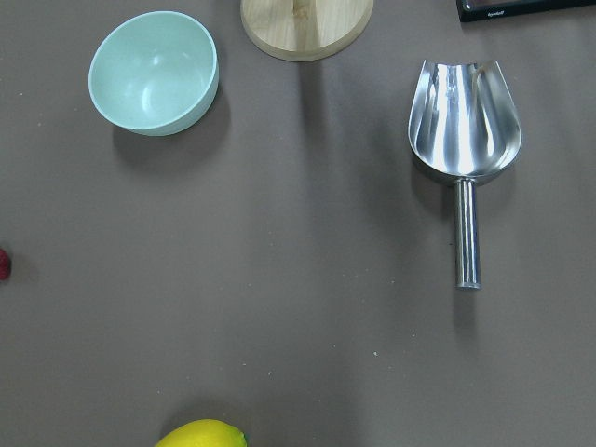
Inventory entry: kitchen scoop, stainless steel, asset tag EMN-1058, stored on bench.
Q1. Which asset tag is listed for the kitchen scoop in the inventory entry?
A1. The asset tag listed for the kitchen scoop is EMN-1058.

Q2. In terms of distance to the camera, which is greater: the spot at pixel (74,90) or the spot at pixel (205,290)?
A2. The spot at pixel (74,90).

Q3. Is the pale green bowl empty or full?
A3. Empty

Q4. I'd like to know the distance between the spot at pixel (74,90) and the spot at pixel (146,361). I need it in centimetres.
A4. About 32 centimeters.

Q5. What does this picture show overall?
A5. A dark grey surface seen from above, with several household objects spread out on it, some of them cut off by the edges of the picture.

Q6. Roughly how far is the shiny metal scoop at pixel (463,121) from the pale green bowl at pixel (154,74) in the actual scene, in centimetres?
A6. About 33 centimeters.

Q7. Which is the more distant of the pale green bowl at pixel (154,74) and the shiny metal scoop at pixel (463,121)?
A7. The pale green bowl.

